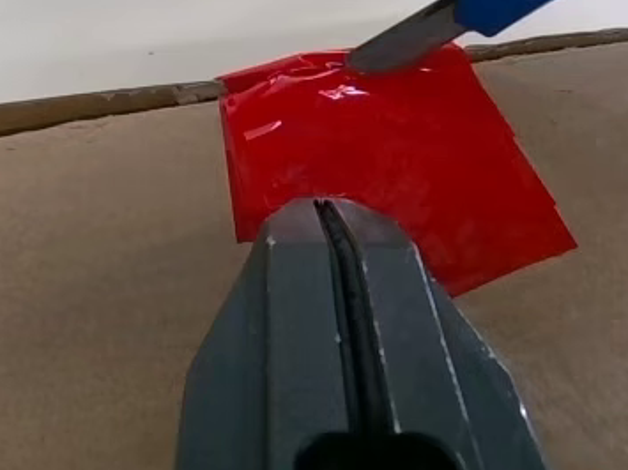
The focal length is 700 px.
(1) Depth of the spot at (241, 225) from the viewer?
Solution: That's 11.0 cm.
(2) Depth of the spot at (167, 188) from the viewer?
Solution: That's 11.7 cm.
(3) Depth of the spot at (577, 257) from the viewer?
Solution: That's 11.7 cm.
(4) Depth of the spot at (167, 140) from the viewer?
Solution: That's 12.4 cm.
